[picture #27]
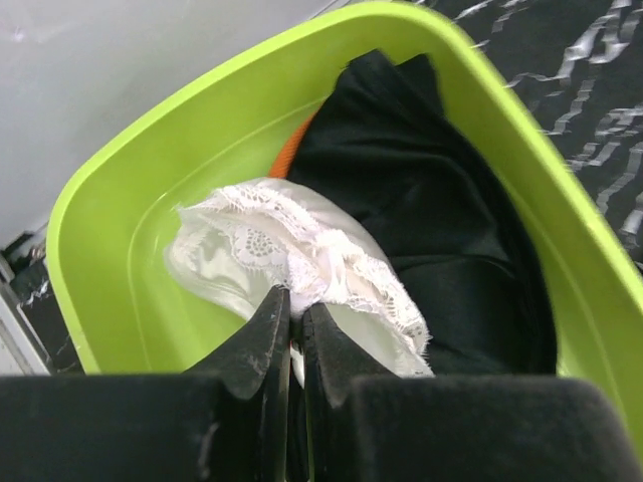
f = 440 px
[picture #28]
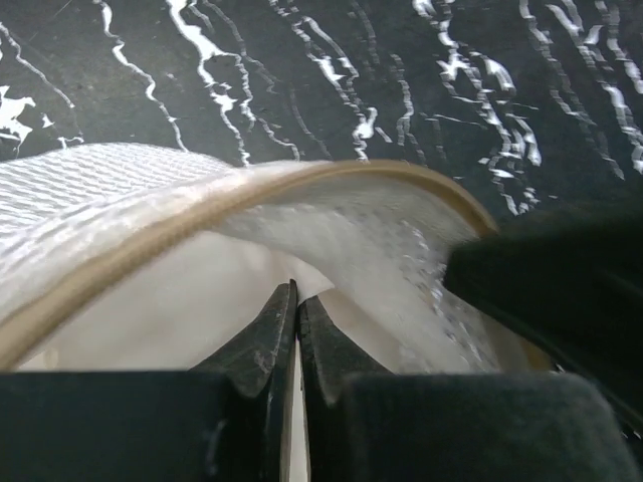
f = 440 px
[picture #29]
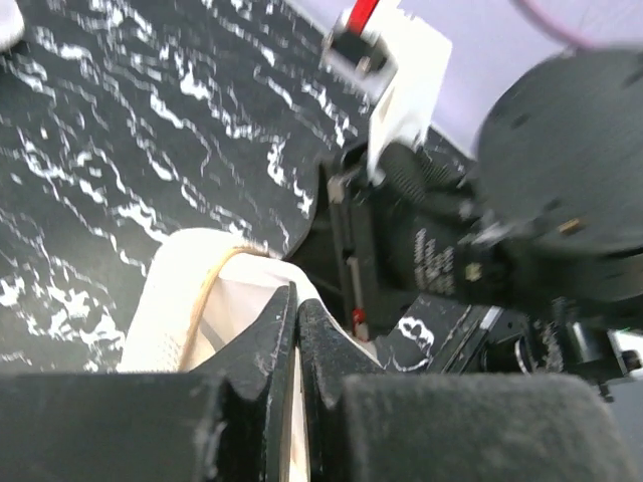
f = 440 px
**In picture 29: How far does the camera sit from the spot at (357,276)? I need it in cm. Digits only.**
21

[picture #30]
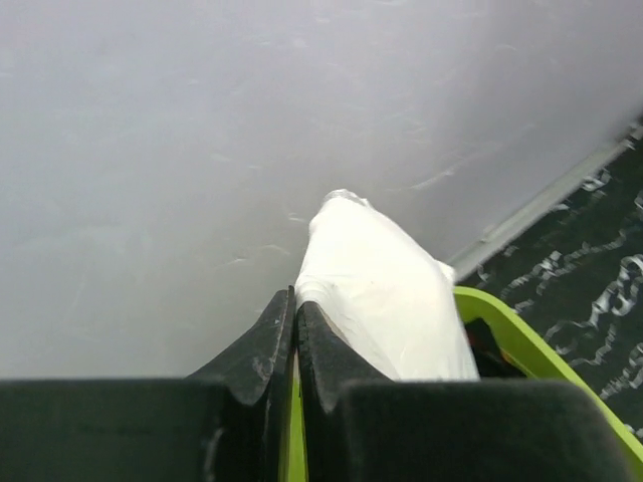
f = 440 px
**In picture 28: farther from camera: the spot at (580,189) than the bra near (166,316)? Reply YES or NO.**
YES

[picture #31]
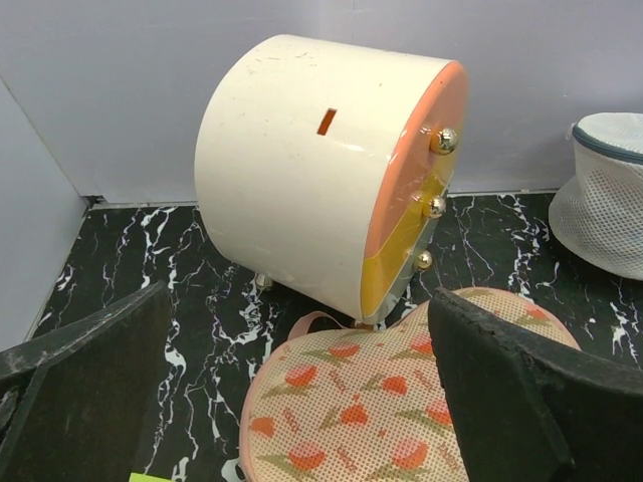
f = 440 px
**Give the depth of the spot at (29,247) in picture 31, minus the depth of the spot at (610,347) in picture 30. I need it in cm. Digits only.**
9

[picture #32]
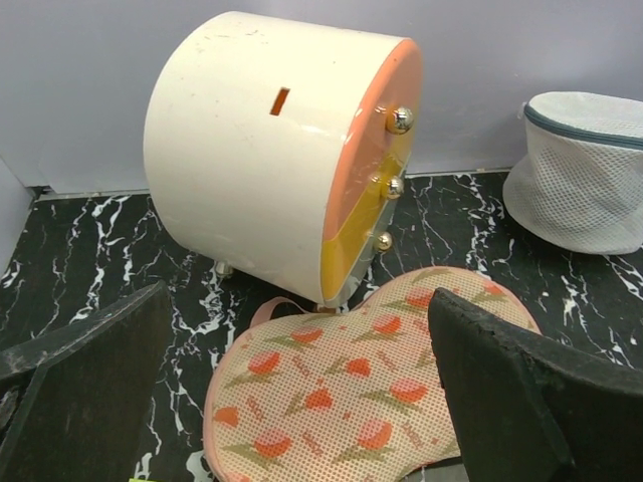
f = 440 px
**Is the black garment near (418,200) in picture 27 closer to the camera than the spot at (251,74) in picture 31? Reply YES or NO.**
YES

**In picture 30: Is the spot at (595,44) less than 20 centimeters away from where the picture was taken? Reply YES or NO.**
NO

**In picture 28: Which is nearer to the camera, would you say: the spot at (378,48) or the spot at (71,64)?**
spot at (71,64)

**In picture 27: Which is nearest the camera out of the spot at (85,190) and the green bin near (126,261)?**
spot at (85,190)

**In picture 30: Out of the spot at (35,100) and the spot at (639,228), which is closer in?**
spot at (35,100)

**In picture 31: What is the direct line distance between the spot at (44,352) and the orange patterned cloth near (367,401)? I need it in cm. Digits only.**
32

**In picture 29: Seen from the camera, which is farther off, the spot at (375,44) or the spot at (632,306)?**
spot at (375,44)

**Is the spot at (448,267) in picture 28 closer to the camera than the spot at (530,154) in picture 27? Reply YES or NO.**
YES

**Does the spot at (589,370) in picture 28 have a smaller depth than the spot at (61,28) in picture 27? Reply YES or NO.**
YES

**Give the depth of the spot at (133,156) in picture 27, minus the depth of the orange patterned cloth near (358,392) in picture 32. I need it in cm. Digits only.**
-11

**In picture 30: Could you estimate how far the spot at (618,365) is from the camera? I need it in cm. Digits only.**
43

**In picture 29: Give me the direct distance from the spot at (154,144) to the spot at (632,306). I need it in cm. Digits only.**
44

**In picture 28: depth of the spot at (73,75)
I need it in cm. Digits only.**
20

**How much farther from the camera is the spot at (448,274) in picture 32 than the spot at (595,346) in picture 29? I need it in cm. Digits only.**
9

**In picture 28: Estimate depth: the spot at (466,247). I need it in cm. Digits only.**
10

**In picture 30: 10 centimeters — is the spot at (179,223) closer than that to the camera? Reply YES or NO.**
NO

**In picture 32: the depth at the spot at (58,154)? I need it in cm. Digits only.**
55

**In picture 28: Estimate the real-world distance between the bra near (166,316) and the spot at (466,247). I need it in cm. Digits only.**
13

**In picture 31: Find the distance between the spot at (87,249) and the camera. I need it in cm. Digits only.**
56

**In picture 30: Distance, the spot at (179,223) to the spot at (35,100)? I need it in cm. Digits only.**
12

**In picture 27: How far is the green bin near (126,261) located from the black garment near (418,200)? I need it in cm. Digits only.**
20

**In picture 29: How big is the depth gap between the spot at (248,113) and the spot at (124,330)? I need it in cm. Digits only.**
16

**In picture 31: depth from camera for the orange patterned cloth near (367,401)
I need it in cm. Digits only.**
37

